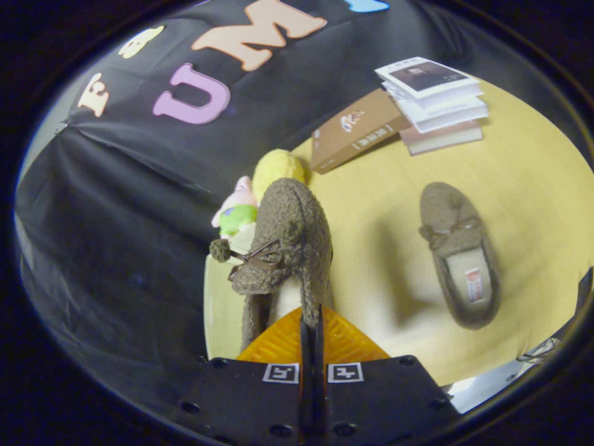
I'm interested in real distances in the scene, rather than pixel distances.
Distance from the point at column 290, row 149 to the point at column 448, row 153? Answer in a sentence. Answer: From the point at column 448, row 153 to the point at column 290, row 149 it is 71.1 cm.
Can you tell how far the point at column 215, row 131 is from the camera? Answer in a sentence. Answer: The range from the camera to the point at column 215, row 131 is 77.4 cm.
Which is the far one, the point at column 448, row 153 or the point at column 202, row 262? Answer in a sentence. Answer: Of the point at column 448, row 153 and the point at column 202, row 262, the one farther from the camera is the point at column 202, row 262.
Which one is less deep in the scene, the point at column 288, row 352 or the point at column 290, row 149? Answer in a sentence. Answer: In this photo, of the point at column 288, row 352 and the point at column 290, row 149, the one closer to the camera is the point at column 288, row 352.
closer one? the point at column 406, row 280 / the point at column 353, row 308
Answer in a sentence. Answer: Between the point at column 406, row 280 and the point at column 353, row 308, the one that comes first in depth is the point at column 406, row 280.
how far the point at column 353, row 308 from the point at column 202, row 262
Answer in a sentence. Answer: As the crow flies, the point at column 353, row 308 to the point at column 202, row 262 is 78.4 cm.
